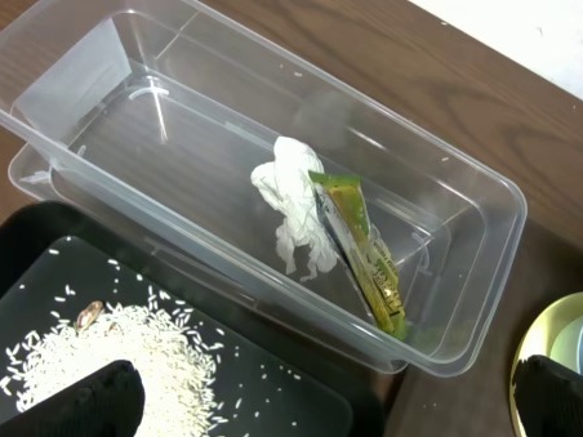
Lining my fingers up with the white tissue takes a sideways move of 1.3 inches to the left.
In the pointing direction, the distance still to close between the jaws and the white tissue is 8.9 inches.
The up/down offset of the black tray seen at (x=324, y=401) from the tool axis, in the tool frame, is 6.5 inches down.
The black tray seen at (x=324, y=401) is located 8.6 inches from the end effector's fingertips.
